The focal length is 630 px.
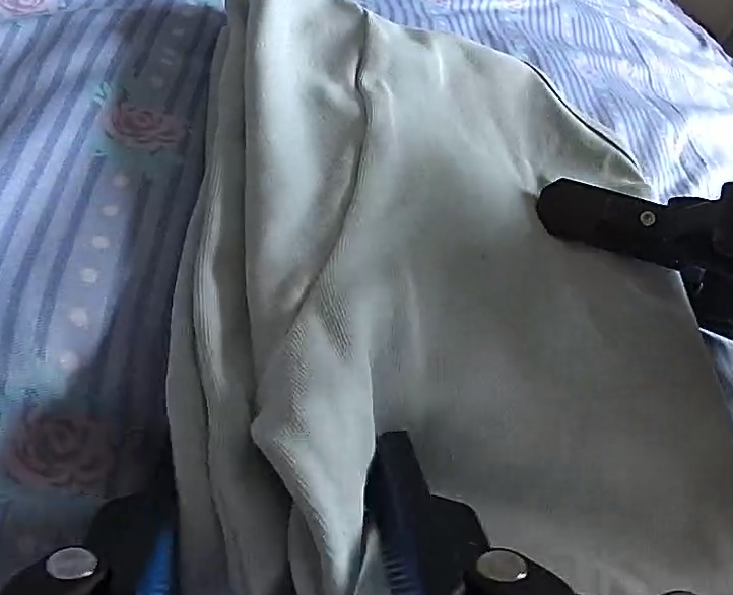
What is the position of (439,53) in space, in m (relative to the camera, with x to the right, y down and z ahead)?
(0.025, -0.078, 0.189)

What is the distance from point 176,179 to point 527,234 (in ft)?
0.308

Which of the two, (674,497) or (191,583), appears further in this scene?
(674,497)

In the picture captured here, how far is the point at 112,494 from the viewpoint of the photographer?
95mm

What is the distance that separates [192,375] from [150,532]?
32mm

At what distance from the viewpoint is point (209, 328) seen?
0.108 m

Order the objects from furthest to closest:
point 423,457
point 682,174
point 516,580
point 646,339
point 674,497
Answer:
point 682,174 > point 646,339 > point 674,497 > point 423,457 > point 516,580

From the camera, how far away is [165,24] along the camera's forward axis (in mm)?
175

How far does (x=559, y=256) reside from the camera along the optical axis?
0.557 feet

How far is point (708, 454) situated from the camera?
0.512 feet

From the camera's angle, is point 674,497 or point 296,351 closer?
point 296,351

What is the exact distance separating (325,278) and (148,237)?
0.134 feet

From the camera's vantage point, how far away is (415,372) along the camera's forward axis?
0.127m

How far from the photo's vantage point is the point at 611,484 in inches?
5.45

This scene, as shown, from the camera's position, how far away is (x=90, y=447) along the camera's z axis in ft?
0.319

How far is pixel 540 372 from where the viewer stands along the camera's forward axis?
0.145m

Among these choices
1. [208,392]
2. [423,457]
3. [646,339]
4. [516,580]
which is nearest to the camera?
[516,580]

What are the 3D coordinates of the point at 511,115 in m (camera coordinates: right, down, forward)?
(0.049, -0.059, 0.197)

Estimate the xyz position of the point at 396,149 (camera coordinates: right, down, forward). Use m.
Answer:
(0.008, -0.036, 0.150)

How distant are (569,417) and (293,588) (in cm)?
8.1

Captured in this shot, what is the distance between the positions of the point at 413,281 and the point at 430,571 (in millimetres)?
70

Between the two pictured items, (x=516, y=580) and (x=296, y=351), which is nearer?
(x=516, y=580)
